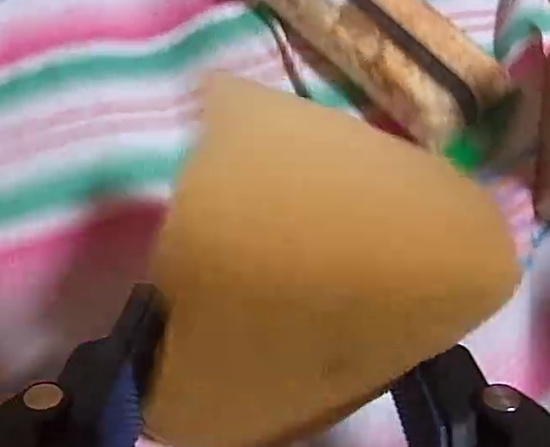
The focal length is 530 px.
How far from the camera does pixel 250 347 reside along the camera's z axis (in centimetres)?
8.5

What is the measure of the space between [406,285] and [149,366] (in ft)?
0.173

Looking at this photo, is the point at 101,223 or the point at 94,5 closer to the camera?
the point at 101,223

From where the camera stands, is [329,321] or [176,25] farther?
[176,25]

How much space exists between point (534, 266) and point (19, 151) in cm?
16.8

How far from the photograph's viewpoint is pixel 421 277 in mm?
77

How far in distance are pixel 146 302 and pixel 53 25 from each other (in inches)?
4.95

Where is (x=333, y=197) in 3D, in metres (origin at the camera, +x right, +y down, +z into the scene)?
(0.009, -0.004, 0.081)

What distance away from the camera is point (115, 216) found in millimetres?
147

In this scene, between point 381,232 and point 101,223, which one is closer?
point 381,232

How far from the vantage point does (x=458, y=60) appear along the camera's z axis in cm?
16.8

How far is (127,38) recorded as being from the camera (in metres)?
0.180

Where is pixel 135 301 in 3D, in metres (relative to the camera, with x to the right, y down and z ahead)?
(-0.029, 0.017, 0.108)

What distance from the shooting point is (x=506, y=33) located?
0.681 feet

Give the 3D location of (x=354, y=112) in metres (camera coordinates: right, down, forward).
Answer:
(0.027, -0.037, 0.173)

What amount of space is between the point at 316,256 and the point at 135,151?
0.329 feet

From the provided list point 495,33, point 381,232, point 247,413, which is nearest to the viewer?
point 381,232

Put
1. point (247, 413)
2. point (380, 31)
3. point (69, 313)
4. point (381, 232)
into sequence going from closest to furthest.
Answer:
point (381, 232), point (247, 413), point (69, 313), point (380, 31)

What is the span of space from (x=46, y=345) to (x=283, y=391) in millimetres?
70

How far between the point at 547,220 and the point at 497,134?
1.37 inches

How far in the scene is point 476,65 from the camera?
0.169m

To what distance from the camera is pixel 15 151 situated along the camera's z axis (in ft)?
0.490

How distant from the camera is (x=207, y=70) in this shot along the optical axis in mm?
179
